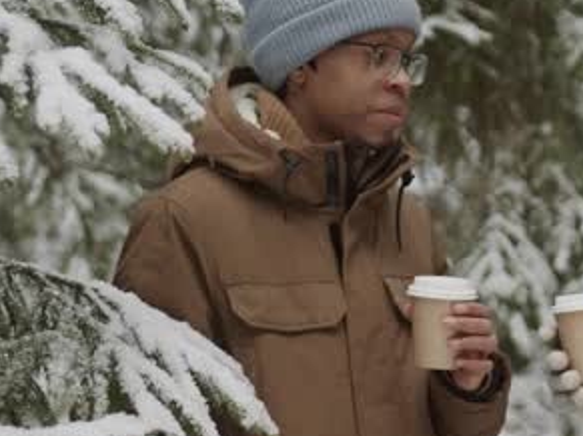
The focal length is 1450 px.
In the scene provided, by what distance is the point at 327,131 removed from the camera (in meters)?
3.07

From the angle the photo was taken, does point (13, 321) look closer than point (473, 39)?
Yes

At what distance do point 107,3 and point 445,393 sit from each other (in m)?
1.20

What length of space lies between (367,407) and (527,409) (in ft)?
12.7

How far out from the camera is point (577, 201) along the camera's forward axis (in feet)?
18.8

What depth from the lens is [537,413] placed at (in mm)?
6695

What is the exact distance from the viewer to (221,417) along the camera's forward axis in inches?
114

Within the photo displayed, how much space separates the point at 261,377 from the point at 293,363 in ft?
0.23

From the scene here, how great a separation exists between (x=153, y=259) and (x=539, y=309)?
298cm

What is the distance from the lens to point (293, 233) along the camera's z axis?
2.95 meters

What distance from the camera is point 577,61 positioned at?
17.6 feet

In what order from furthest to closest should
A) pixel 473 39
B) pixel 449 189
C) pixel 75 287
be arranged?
1. pixel 449 189
2. pixel 473 39
3. pixel 75 287

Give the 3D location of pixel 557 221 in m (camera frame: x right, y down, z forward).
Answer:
(1.06, 0.01, 5.73)

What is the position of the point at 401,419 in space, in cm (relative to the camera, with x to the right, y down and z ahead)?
(23, 41, 298)

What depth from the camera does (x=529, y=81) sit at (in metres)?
5.63

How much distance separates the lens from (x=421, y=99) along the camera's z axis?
5717 millimetres

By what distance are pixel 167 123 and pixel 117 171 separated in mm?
3842

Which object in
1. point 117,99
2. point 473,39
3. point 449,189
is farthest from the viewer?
point 449,189

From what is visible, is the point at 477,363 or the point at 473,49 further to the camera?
the point at 473,49

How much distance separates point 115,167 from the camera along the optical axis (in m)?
6.10

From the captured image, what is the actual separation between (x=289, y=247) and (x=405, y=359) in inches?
13.6

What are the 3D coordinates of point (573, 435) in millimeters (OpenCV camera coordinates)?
(1327, 1023, 6754)
